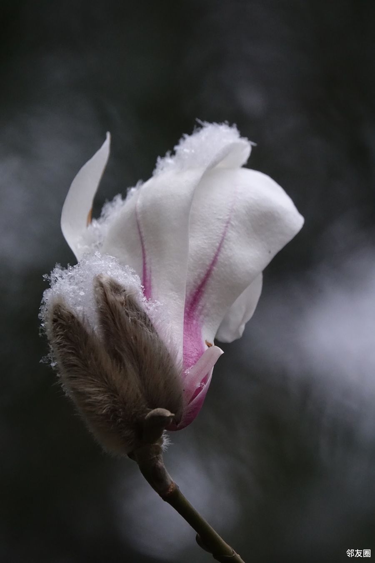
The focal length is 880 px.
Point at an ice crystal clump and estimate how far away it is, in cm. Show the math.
Position in the image: (84, 287)
Edge pixels: (43, 292), (139, 281)
Apparent span = sqrt((139 - 43)^2 + (292 - 281)^2) = 97 px
Real span ≈ 1.8 cm
Distance from the camera = focal length * real span / apparent span = 880 * 1.8 / 97 = 16.3 cm
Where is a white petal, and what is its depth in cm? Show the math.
Position in the image: (167, 237)
Edge pixels: (178, 360), (185, 141)
Apparent span = sqrt((185 - 178)^2 + (360 - 141)^2) = 219 px
Real span ≈ 4.6 cm
Distance from the camera = focal length * real span / apparent span = 880 * 4.6 / 219 = 18.5 cm
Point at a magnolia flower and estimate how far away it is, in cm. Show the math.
Position in the image: (173, 267)
Edge pixels: (90, 425), (236, 130)
Apparent span = sqrt((236 - 90)^2 + (425 - 130)^2) = 329 px
Real span ≈ 6.9 cm
Distance from the camera = focal length * real span / apparent span = 880 * 6.9 / 329 = 18.5 cm
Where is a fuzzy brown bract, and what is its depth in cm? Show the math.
Position in the image: (117, 368)
Edge pixels: (95, 279), (149, 440)
Apparent span = sqrt((149 - 95)^2 + (440 - 279)^2) = 170 px
Real span ≈ 3.1 cm
Distance from the camera = focal length * real span / apparent span = 880 * 3.1 / 170 = 16.0 cm
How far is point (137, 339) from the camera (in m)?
0.159
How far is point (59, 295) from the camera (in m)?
0.160
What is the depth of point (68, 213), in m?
0.194
